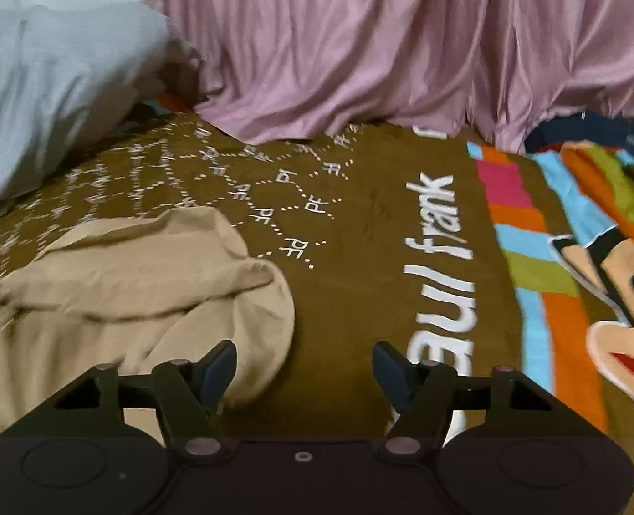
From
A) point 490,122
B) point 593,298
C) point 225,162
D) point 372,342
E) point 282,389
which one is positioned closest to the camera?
point 282,389

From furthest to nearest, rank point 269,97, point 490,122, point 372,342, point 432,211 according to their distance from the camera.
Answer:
point 490,122 → point 269,97 → point 432,211 → point 372,342

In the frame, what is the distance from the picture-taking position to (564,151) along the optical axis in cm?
57.4

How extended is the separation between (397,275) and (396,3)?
0.651m

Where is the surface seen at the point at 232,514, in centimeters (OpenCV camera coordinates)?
(-1.2, 3.7, 3.8)

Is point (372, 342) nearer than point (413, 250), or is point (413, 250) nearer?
point (372, 342)

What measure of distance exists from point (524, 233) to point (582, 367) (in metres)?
0.218

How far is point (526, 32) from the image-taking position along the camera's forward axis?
648mm

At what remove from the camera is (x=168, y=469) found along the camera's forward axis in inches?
1.79

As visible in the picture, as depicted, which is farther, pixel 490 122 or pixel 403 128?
pixel 490 122

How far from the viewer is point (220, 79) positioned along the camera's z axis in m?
0.903

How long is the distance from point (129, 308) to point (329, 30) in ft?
2.103

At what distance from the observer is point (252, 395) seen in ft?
0.714

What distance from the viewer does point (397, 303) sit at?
11.89 inches

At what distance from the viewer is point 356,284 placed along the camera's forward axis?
321 mm

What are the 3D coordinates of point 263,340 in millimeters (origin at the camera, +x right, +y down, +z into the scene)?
(-38, 59, 234)

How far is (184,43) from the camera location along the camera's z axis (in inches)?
31.55

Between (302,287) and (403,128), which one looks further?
(403,128)

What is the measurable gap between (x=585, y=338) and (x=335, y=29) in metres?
0.675

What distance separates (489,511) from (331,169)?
19.73 inches

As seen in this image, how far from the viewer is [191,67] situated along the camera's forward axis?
91.3cm

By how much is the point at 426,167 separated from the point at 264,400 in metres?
0.453

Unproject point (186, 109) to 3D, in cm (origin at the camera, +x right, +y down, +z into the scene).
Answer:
(-38.8, -45.0, 90.7)
